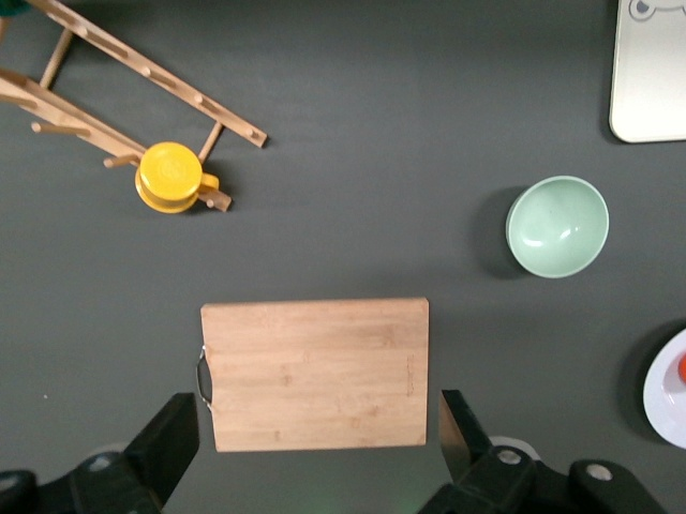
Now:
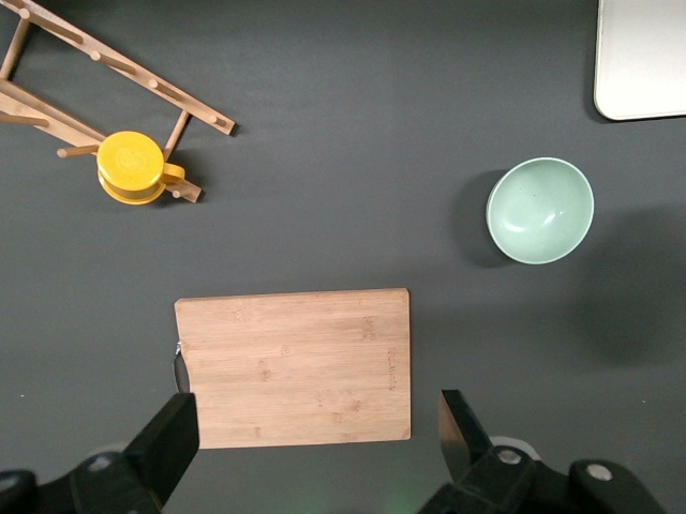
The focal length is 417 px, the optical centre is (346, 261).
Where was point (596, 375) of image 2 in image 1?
[605, 384]
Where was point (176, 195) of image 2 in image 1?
[210, 204]
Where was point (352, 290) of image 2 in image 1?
[373, 299]
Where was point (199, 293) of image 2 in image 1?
[225, 299]
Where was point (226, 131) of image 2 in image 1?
[259, 143]
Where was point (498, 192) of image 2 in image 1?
[518, 208]
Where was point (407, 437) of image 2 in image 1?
[423, 442]
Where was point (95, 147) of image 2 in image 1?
[134, 156]
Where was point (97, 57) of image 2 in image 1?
[147, 73]
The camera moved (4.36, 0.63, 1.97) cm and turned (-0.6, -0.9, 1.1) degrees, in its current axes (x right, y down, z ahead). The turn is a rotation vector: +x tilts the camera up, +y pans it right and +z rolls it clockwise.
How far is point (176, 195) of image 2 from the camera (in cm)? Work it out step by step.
Match in image 1: (210, 204)
Lens distortion: small
With the camera's turn undone = (210, 204) rotated by (0.6, 0.9, -1.1) degrees = (216, 202)
Parallax in x = 216 - 176 = 40 px
Pixels from centre = 216 - 346 = -130 px
Depth = (focal length * move right - pixels from centre * move ahead) / parallax = (417 * 4.36 - (-130) * 1.97) / 40 = (1818.12 - (-256.1)) / 40 = 2074.22 / 40 = 51.9 cm
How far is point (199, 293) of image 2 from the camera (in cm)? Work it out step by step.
Match in image 1: (225, 299)
Lens distortion: small
With the camera's turn undone = (225, 299) rotated by (0.6, 0.9, -1.1) degrees = (233, 297)
Parallax in x = 233 - 199 = 34 px
Pixels from centre = 233 - 346 = -113 px
Depth = (focal length * move right - pixels from centre * move ahead) / parallax = (417 * 4.36 - (-113) * 1.97) / 34 = (1818.12 - (-222.61)) / 34 = 2040.73 / 34 = 60.0 cm
